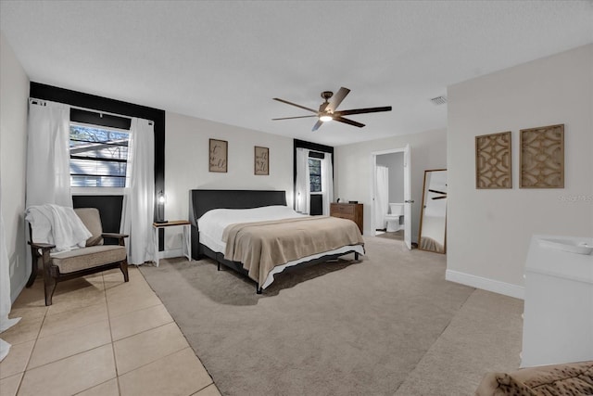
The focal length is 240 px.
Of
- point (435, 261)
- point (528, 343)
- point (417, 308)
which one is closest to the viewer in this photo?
point (528, 343)

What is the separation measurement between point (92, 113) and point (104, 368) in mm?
3665

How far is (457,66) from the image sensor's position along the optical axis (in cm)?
280

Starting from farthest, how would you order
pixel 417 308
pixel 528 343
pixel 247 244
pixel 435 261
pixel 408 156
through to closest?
pixel 408 156 → pixel 435 261 → pixel 247 244 → pixel 417 308 → pixel 528 343

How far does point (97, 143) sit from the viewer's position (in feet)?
12.6

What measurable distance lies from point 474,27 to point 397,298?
8.96 ft

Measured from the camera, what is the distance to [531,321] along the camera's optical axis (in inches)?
38.5

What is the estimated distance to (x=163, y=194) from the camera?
4.29 metres

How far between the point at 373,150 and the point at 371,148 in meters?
0.10

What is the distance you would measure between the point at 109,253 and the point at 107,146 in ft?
6.35

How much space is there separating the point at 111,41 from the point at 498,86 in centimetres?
421

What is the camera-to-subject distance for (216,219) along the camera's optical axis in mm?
3992

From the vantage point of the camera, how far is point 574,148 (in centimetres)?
244

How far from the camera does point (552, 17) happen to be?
2.04 m

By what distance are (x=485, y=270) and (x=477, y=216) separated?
66 cm

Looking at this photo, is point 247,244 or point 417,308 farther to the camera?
point 247,244

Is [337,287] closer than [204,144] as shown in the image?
Yes

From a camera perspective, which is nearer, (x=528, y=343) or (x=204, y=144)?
(x=528, y=343)

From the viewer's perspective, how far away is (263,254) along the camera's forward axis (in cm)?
285

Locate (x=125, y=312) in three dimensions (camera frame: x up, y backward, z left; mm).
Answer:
(-1133, -2434, 1699)

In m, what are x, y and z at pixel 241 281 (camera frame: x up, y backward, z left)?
(-1.12, -3.28, 0.74)

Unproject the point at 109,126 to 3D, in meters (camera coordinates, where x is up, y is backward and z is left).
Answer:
(1.13, -3.86, 2.95)

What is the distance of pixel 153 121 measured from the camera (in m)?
4.19
